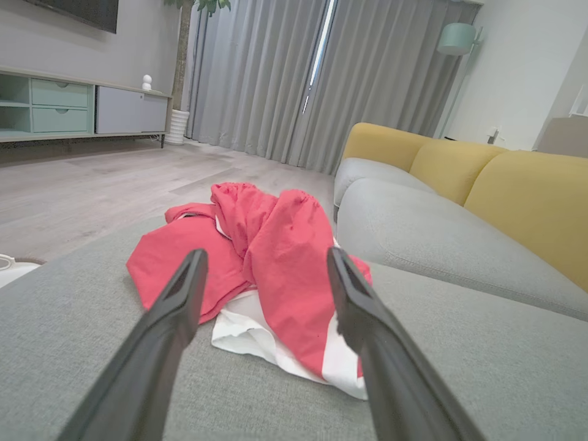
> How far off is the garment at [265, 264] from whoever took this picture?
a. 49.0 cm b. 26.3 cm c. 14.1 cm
b
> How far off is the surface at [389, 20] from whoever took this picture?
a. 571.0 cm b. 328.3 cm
b
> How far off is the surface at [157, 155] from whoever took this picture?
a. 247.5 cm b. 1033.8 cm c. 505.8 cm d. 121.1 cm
a
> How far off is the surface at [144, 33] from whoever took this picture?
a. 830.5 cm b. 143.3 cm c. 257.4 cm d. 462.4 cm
c
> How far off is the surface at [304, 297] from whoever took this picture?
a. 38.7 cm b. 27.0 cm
b
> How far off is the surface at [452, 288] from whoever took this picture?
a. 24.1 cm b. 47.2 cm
b
